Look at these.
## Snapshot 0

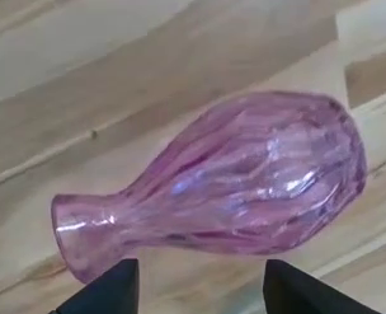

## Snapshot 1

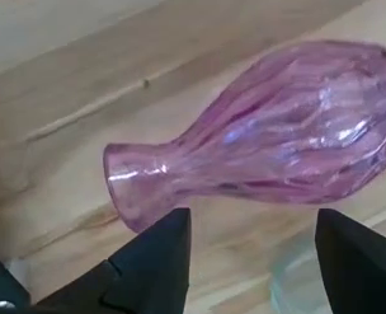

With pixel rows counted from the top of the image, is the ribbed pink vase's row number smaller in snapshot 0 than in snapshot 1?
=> no
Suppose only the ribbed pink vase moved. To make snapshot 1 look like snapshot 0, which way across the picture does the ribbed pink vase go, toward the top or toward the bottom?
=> toward the bottom
